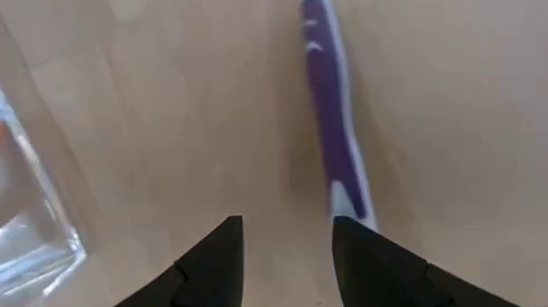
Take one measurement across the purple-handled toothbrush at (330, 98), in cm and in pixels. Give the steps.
Real size ~ 1.0 cm
Endpoints: (313, 101), (349, 95)
Size in pixels = sqrt((349 - 313)**2 + (101 - 95)**2) = 36 px
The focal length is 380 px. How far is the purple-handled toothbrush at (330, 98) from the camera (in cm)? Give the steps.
Distance from the camera = focal length * real size / size in pixels = 380 * 1.0 / 36 = 10.6 cm
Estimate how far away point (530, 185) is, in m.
0.106
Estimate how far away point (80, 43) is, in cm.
11.2
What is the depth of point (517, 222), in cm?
11.0
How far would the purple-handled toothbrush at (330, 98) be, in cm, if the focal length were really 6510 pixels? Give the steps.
Distance from the camera = focal length * real size / size in pixels = 6510 * 1.0 / 36 = 180.8 cm
